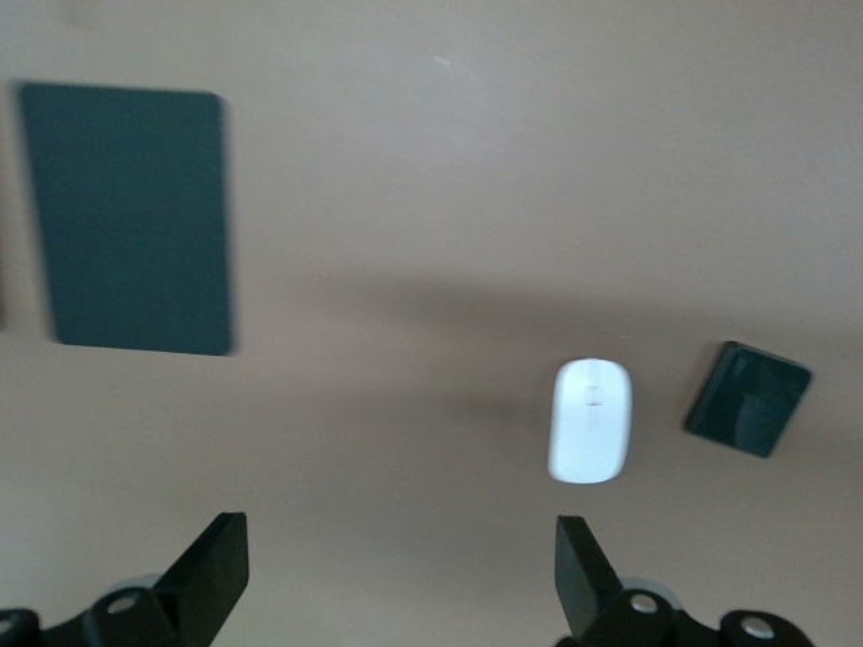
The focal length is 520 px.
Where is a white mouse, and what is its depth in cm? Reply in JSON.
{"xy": [591, 410], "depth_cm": 42.8}
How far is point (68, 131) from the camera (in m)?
0.402
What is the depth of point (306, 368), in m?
0.448
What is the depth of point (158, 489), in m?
0.487
